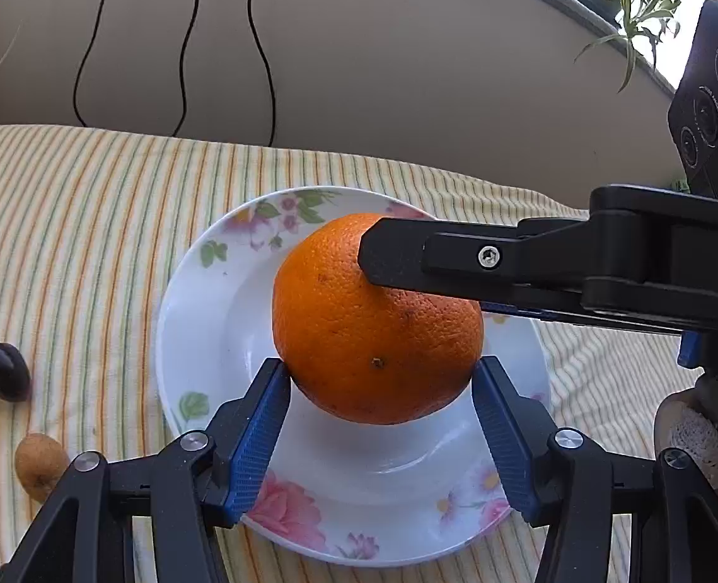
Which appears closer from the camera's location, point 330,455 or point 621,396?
point 330,455

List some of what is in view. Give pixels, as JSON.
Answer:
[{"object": "little brown fruit", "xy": [40, 466]}, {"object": "dark plum", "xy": [4, 372]}]

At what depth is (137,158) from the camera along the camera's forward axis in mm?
202

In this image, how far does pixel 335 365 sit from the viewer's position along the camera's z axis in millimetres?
104

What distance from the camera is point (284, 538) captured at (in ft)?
0.337

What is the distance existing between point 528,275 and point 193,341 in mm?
119

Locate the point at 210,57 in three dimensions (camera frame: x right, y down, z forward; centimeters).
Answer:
(-14.8, -22.1, 30.4)

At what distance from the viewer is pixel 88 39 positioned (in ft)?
0.793

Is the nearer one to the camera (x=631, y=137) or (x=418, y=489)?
(x=418, y=489)

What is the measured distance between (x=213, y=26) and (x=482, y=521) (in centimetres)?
40.7

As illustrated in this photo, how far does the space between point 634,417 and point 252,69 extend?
46.1cm

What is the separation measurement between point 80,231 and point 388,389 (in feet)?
0.577

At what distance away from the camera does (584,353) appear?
242mm

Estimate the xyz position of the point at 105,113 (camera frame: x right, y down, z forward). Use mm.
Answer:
(-274, -181, 315)

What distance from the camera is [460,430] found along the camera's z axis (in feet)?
0.552

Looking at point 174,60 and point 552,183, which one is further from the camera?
point 552,183

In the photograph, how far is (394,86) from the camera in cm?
38.4

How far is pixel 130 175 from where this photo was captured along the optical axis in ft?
0.636
